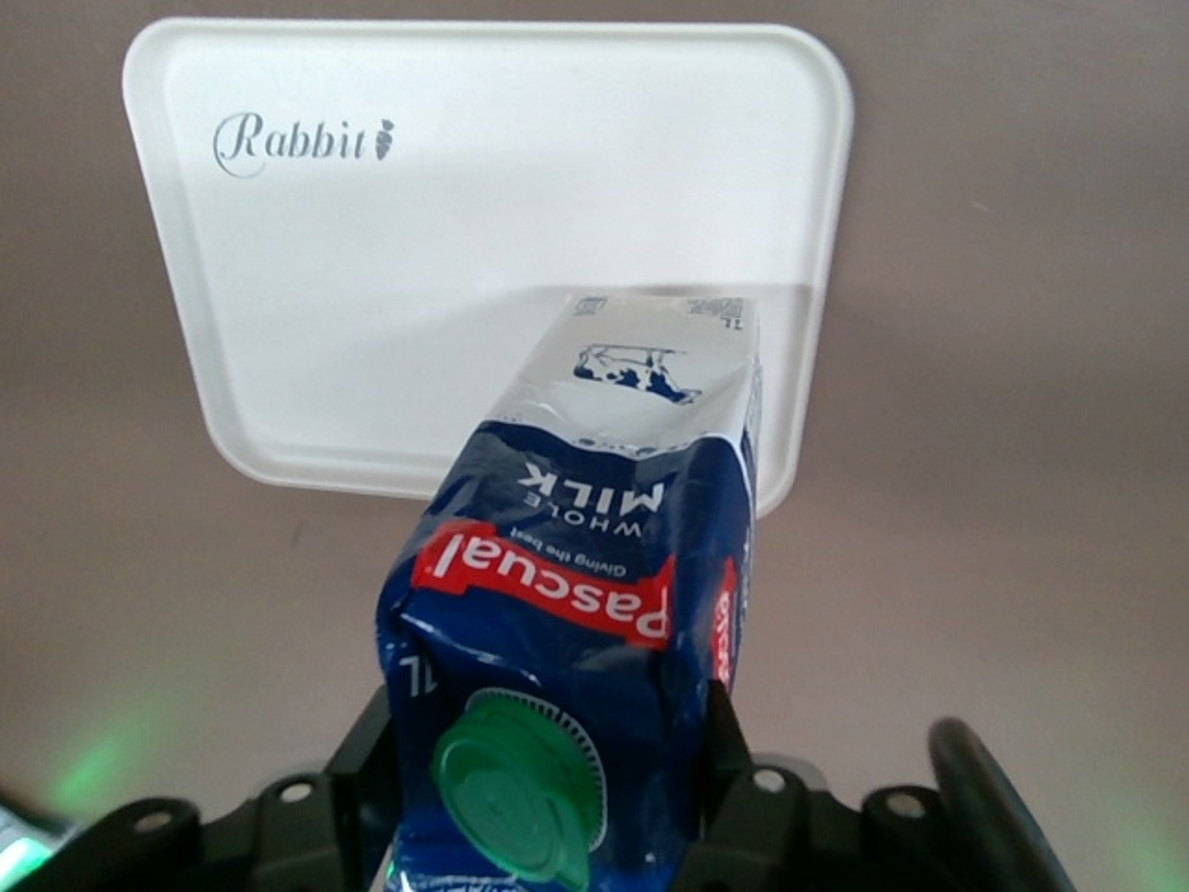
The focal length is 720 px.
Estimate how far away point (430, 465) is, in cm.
36.8
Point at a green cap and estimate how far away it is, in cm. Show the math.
Location: (517, 785)
Endpoints: (456, 724), (588, 857)
Apparent span = √((588 − 456)² + (857 − 724)²) = 187 px
Real span ≈ 3.2 cm
Depth = focal length × real span / apparent span = 720 × 3.2 / 187 = 12.3 cm
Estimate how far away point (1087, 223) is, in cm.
28.0
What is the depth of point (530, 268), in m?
0.313
